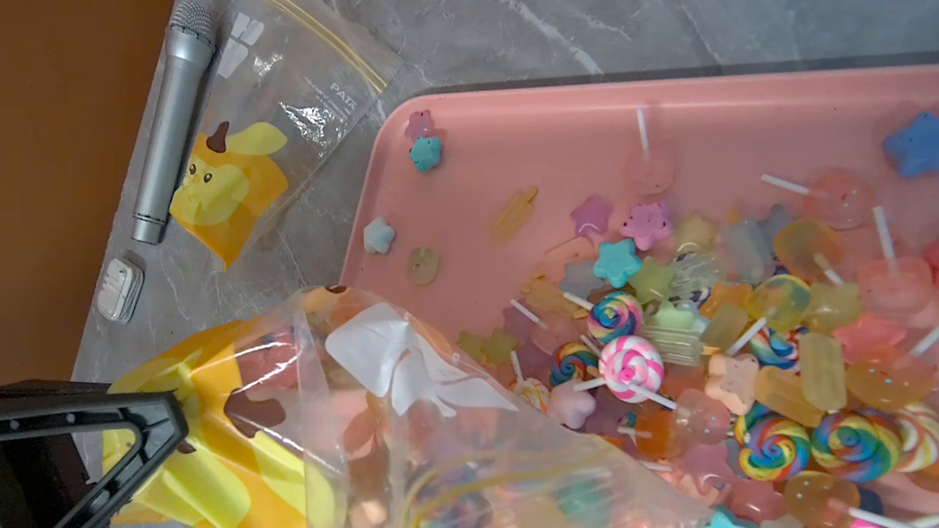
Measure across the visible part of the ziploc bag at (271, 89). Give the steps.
Physical size ~ 19.6 cm
Opposite edges: (171, 215), (334, 11)
Apparent size = sqrt((334 - 171)**2 + (215 - 11)**2) = 261 px
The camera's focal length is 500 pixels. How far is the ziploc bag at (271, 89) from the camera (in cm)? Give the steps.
Depth = focal length * physical size / apparent size = 500 * 19.6 / 261 = 37.5 cm
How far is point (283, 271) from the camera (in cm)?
41.6
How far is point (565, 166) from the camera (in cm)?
28.9
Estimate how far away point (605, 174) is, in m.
0.275
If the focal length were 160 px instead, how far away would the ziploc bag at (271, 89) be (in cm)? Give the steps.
Depth = focal length * physical size / apparent size = 160 * 19.6 / 261 = 12.0 cm
